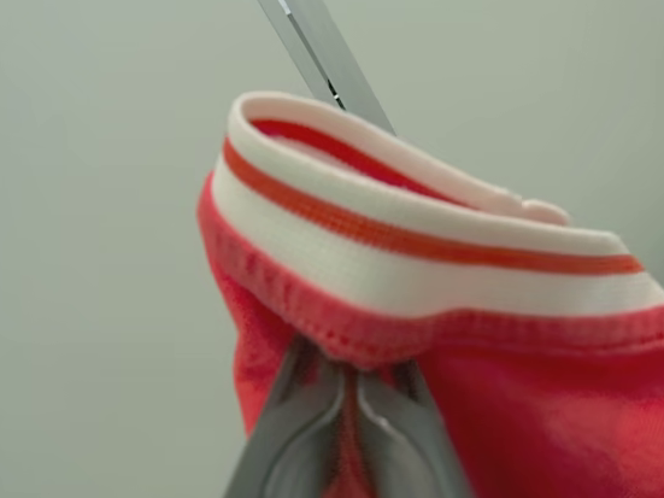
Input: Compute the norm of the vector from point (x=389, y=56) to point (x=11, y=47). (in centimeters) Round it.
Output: The distance is about 44 centimeters.
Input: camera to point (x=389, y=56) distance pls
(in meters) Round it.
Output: Somewhere near 0.76 meters.
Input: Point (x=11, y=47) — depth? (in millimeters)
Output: That's 483 millimeters.
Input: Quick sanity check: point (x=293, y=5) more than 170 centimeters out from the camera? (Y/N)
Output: N.
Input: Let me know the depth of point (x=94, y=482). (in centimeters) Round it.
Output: 47 centimeters or so.
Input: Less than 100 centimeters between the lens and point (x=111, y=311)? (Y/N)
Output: Y.
